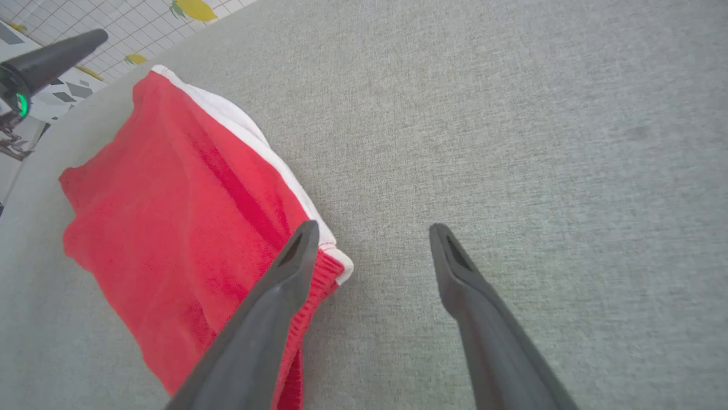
The estimated depth of pixel (481, 212) from the camera is 5.3 in.
Pixel (547, 100) appears at a camera distance of 5.6 in.
In camera coordinates, pixel (570, 153) has a depth of 5.1 in.
Looking at pixel (503, 195) and pixel (222, 177), the one further back is pixel (222, 177).
The camera is separated from pixel (522, 83) by 5.9 in.
A string stretched from pixel (570, 153) to pixel (547, 100) would measure 1.2 in.
Seen from the camera, pixel (460, 179) lies at a depth of 5.7 in.
Pixel (460, 179) and pixel (522, 83) are 2.5 in apart.
